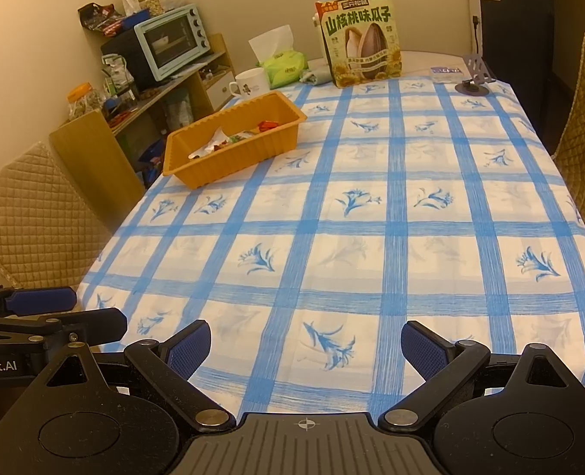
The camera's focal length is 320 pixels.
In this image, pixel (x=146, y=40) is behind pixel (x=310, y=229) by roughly 65.4 centimetres.
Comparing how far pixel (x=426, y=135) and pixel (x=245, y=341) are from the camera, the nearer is pixel (x=245, y=341).
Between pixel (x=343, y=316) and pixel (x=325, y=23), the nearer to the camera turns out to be pixel (x=343, y=316).
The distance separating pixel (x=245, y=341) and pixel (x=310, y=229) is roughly 17.7 centimetres.
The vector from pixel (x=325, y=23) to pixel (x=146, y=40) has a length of 90.1 centimetres.
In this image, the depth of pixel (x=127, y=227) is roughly 57.6 centimetres.
